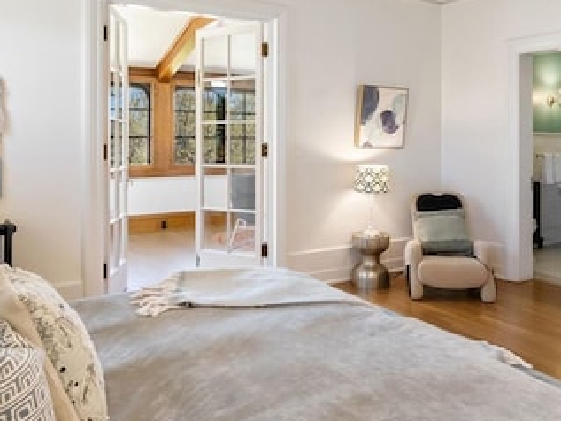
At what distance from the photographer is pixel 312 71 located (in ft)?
14.3

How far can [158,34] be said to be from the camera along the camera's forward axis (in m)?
6.71

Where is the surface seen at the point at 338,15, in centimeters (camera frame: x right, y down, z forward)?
(52, -176, 443)

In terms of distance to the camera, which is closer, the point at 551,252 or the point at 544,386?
the point at 544,386

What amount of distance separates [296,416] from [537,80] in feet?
19.3

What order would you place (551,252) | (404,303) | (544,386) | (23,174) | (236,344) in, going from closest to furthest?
(544,386) → (236,344) → (23,174) → (404,303) → (551,252)

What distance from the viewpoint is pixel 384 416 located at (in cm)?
129

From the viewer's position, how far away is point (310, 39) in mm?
4314

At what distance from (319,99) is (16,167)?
7.97 ft

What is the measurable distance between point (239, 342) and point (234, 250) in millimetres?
2874

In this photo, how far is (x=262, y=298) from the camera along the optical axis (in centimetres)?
212

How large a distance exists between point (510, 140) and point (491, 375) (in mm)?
3587

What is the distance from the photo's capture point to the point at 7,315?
49.7 inches

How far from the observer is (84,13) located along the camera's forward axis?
3.35 metres

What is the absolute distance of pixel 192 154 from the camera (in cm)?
789

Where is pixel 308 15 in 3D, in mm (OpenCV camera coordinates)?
(244, -1702, 4275)

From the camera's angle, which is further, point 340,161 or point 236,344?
point 340,161

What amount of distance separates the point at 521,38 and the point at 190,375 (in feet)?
13.8

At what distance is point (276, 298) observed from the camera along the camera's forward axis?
6.95ft

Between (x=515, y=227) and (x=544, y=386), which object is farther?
(x=515, y=227)

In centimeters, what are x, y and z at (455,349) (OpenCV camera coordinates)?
(54, 42, 165)

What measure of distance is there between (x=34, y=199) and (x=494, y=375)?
296 cm

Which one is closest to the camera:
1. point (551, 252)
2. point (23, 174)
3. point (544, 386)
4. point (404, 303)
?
point (544, 386)
